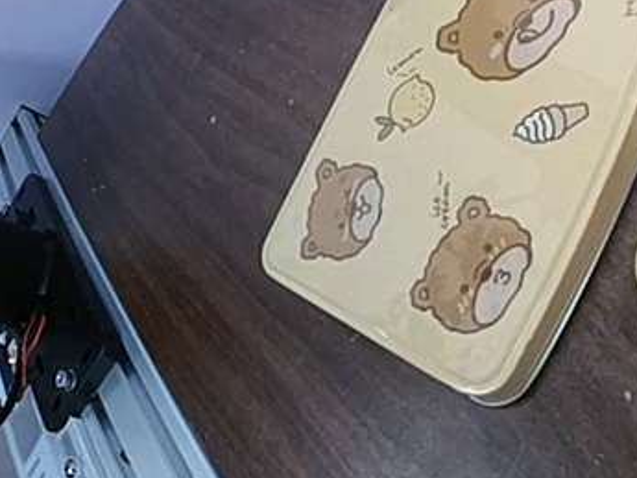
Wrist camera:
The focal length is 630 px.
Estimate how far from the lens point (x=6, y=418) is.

About 32.4 cm.

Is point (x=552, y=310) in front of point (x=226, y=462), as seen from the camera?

yes

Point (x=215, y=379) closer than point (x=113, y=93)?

yes

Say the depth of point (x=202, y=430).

24.8 cm.

